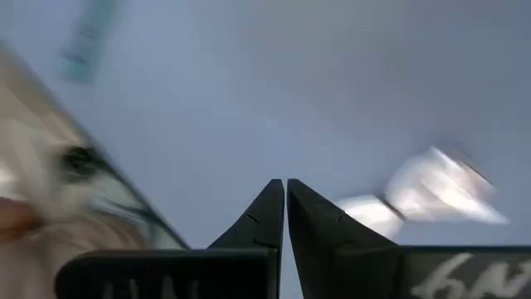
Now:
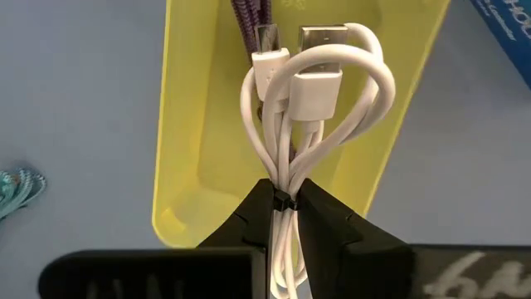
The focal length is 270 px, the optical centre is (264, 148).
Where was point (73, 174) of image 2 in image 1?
out of view
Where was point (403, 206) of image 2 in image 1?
out of view
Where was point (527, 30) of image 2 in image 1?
out of view
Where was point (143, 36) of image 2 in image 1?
out of view
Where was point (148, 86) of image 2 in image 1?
out of view
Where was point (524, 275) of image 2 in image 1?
on the gripper
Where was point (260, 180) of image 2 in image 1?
on the gripper
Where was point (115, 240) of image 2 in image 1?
[156, 36]
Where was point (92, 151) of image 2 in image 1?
out of view
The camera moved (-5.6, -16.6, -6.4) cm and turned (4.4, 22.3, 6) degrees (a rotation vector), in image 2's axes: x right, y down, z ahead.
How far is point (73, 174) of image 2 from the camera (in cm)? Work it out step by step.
Match in image 1: out of view, so can't triangulate
Depth by eye ~ 24.5 cm
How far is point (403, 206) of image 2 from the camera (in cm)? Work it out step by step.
Match in image 1: out of view, so can't triangulate
Depth by eye ~ 21.9 cm
